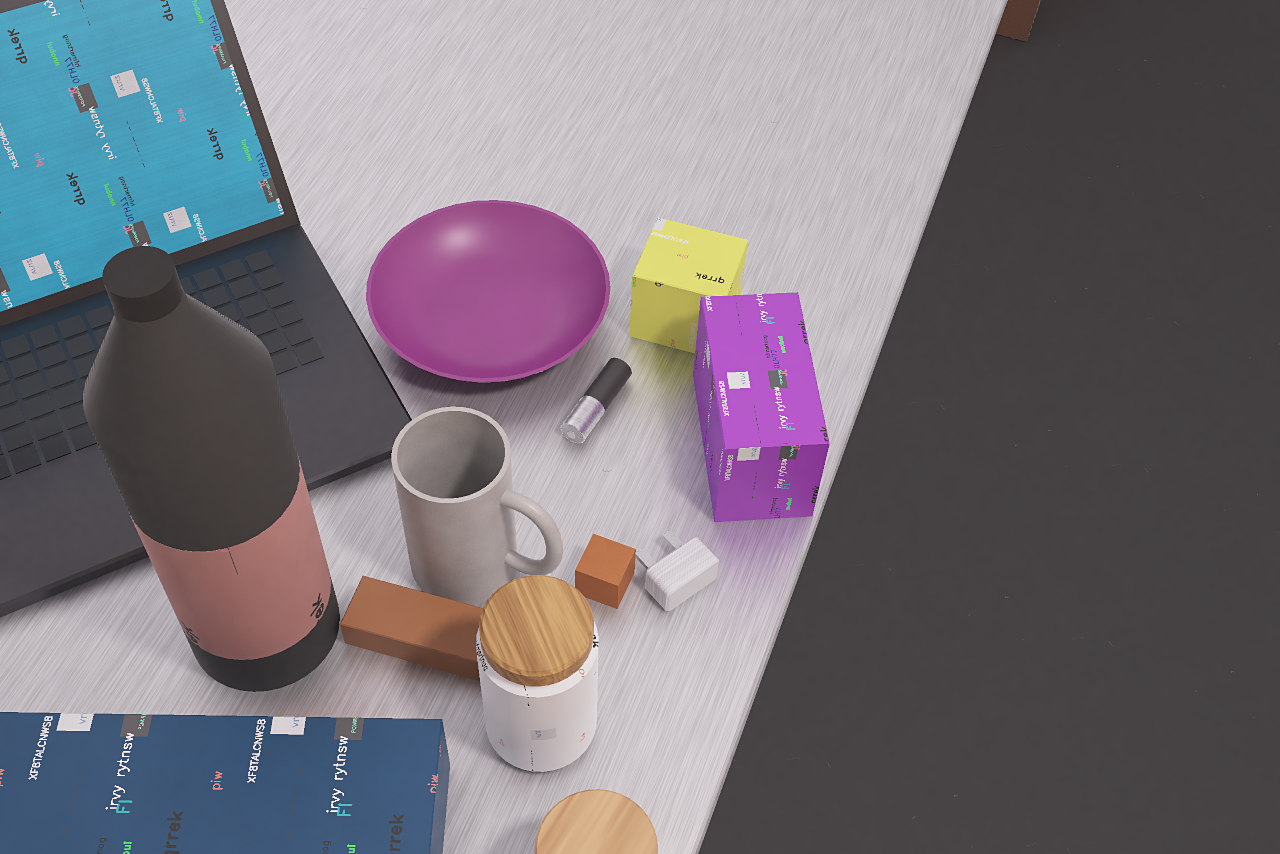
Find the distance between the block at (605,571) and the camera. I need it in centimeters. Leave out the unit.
86.3
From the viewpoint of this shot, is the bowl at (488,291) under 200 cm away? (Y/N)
Y
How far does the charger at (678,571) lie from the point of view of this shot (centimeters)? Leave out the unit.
86.9
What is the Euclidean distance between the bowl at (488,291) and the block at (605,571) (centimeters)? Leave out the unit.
25.9
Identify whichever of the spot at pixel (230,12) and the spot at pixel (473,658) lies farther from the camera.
spot at pixel (230,12)
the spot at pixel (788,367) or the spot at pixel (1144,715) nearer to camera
spot at pixel (788,367)
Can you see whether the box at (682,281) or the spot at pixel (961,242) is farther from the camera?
spot at pixel (961,242)
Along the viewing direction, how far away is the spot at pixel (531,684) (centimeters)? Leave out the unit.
72.9
